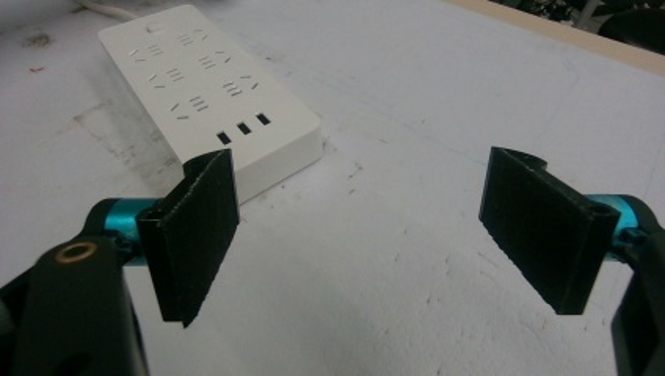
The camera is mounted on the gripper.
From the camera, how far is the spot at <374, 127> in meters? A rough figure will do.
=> approximately 0.26 m
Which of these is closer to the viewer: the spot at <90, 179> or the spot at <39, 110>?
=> the spot at <90, 179>
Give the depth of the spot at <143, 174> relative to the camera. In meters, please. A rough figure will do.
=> approximately 0.23 m
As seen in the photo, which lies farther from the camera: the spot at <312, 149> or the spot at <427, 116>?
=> the spot at <427, 116>
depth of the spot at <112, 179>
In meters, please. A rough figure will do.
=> approximately 0.23 m
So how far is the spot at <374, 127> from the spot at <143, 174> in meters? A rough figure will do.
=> approximately 0.17 m
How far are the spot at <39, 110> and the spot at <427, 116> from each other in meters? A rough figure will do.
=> approximately 0.31 m
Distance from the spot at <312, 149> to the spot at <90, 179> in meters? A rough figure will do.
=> approximately 0.15 m
